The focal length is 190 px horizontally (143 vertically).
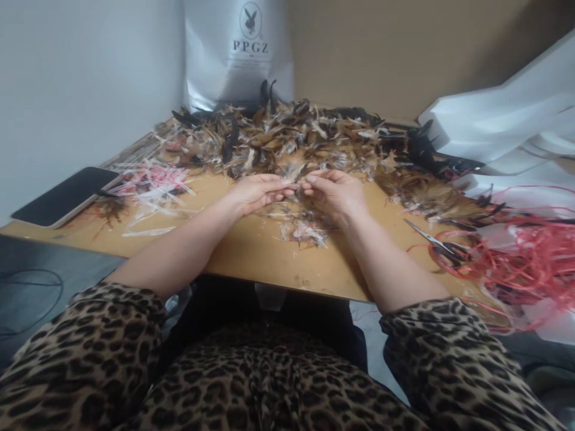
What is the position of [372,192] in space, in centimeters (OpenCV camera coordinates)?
(19.5, -7.2, 45.8)

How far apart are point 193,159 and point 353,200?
35.5 cm

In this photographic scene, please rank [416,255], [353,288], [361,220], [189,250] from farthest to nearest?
[416,255] → [353,288] → [361,220] → [189,250]

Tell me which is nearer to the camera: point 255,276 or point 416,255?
point 255,276

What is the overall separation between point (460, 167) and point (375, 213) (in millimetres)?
373

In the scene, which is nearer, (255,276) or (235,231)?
(255,276)

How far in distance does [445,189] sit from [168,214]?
1.759 feet

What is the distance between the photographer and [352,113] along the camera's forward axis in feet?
2.01

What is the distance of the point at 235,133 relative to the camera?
36.7 cm

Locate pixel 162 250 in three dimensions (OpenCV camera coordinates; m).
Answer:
(-0.166, 0.062, 0.237)

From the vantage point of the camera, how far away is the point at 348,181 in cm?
29.7

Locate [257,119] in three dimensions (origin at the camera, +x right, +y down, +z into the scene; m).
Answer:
(-0.069, -0.288, 0.416)

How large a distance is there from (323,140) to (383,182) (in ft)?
0.65

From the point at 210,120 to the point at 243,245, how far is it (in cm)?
38.5

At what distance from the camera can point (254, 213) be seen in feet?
1.18

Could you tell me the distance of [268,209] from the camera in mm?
375

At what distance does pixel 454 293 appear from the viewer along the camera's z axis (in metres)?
0.34

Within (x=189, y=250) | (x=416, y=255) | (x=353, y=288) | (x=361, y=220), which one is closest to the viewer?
(x=189, y=250)

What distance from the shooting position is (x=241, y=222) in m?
0.34

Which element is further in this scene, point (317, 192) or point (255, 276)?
point (317, 192)

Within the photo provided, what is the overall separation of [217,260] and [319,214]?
220 mm

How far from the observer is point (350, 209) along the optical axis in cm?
27.8

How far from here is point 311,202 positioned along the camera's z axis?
15.69 inches
